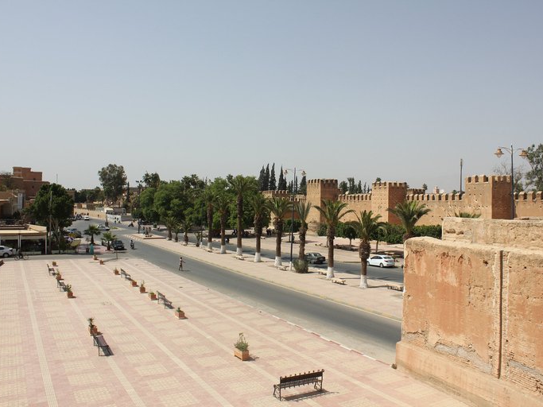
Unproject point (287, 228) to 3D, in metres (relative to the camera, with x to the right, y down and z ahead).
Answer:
(1.95, 3.06, 57.88)

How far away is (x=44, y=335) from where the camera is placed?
15895 millimetres

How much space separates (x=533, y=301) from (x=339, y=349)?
7016 millimetres

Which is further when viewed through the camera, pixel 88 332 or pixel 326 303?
pixel 326 303

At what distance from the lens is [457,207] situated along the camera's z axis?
132ft

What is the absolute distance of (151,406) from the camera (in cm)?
1046

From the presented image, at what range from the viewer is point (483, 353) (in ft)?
32.6

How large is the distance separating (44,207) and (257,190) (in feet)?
70.2

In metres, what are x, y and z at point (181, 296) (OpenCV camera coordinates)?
(-4.33, 4.47, 23.02)

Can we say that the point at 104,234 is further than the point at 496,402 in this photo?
Yes

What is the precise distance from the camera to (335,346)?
49.2ft

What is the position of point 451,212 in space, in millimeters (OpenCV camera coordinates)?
(15606, 794, 40774)

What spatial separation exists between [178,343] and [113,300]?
7838 mm

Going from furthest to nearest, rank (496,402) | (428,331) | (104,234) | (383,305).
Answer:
(104,234) → (383,305) → (428,331) → (496,402)

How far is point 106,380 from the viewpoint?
1200 centimetres

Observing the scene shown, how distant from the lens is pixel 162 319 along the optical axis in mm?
18404

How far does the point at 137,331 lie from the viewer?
54.6 feet

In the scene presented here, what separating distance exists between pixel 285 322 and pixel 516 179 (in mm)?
44995

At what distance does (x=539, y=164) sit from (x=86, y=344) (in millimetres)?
57052

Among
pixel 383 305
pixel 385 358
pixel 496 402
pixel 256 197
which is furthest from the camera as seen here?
pixel 256 197

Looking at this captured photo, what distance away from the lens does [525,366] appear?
899 centimetres

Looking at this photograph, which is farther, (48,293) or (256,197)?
(256,197)

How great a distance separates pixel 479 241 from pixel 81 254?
36.7 m
